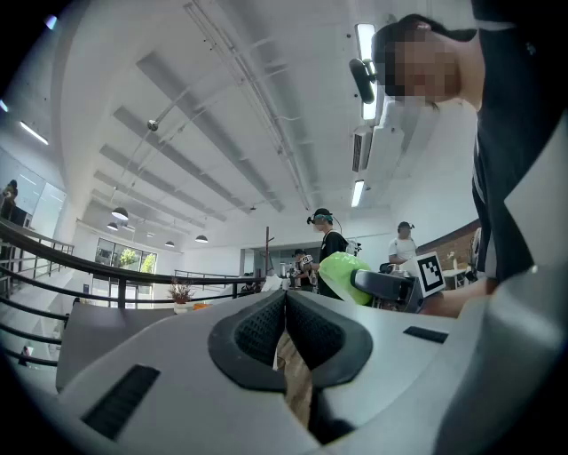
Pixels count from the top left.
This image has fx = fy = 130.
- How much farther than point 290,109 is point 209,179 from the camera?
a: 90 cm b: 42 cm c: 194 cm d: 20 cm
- c
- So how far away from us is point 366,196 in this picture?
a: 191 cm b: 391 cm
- b
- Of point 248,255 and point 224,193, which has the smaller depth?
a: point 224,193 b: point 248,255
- a
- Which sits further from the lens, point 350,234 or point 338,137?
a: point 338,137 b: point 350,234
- b
